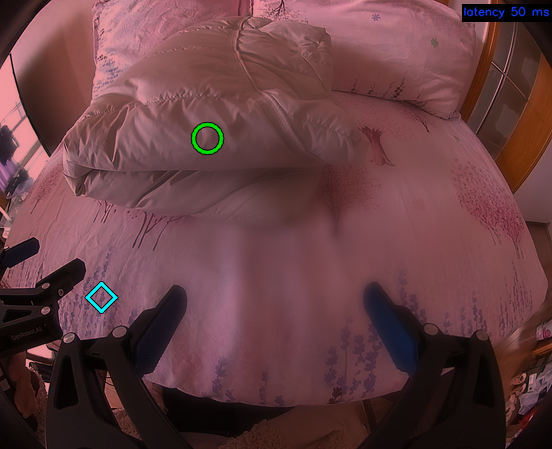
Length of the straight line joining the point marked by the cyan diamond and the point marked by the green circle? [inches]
7 inches
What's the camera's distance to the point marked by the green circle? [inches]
5 inches
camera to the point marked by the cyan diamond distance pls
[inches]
6 inches
